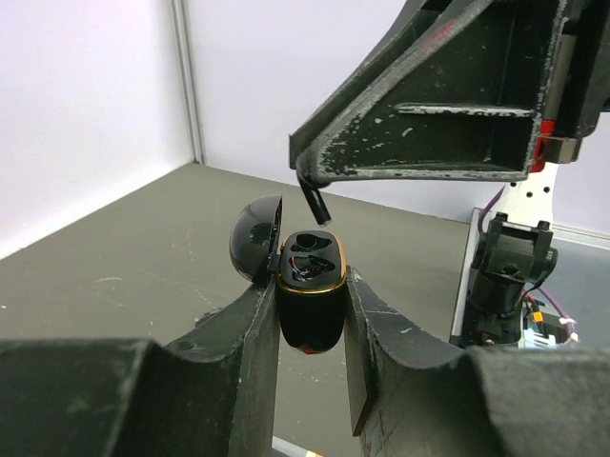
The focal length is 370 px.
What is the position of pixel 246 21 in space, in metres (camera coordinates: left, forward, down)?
(0.139, 0.806, -0.453)

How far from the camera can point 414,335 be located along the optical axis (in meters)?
0.082

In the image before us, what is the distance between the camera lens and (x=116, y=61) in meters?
0.760

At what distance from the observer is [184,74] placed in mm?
921

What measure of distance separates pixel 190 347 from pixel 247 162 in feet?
3.094

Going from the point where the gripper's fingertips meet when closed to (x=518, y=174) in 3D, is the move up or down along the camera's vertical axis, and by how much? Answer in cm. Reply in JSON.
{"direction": "up", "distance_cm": 3.9}

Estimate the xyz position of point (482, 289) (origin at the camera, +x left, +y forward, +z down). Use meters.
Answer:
(-0.235, 0.504, 0.083)

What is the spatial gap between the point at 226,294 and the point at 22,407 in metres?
0.544

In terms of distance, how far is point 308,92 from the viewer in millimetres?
818

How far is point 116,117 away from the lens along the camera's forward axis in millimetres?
790

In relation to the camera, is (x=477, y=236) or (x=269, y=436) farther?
(x=477, y=236)

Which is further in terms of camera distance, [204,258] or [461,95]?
[204,258]

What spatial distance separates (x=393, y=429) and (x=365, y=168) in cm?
8.8

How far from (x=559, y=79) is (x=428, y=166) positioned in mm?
54

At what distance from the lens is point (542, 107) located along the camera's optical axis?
12.6 centimetres

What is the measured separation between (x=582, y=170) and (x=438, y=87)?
0.709 metres

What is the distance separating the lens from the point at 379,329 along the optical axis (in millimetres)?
86

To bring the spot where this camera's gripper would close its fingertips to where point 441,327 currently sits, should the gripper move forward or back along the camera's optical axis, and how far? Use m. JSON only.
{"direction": "forward", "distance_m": 0.365}

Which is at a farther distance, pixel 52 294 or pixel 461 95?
pixel 52 294

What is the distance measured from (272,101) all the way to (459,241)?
519 mm

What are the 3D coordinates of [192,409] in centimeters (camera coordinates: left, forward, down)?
(1.6, 5.0, 2.4)

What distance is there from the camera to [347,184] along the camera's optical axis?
85.8 centimetres

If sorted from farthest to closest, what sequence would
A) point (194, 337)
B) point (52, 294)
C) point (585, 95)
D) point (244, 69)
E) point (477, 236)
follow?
point (244, 69)
point (477, 236)
point (52, 294)
point (585, 95)
point (194, 337)

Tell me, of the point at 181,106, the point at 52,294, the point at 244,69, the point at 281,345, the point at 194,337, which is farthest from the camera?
the point at 181,106

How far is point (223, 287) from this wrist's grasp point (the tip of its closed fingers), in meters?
0.450

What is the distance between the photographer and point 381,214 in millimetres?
777

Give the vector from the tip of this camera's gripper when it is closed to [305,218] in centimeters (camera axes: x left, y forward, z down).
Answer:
(1.0, 60.6, -4.0)
